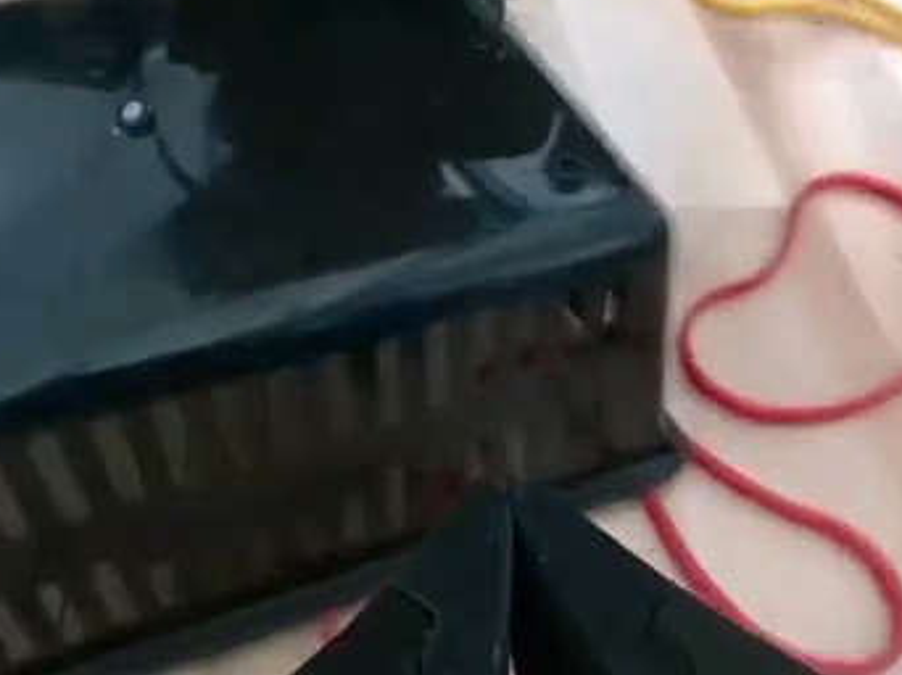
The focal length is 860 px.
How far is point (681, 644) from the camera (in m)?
0.064
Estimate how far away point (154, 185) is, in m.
0.121
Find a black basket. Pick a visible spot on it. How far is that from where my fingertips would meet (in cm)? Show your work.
Where the fingertips would meet: at (508, 526), depth ≈ 11.0 cm
Black basket: at (125, 275), depth ≈ 11.2 cm
Forward = object depth − fingertip depth = 11.2 − 11.0 = 0.2 cm
Right of the fingertips ≈ -5.0 cm
Down from the fingertips ≈ -3.2 cm
Distance = √(forward² + right² + down²) = √(0.2² + (-5.0)² + (-3.2)²) = 5.9 cm
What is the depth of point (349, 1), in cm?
15.3
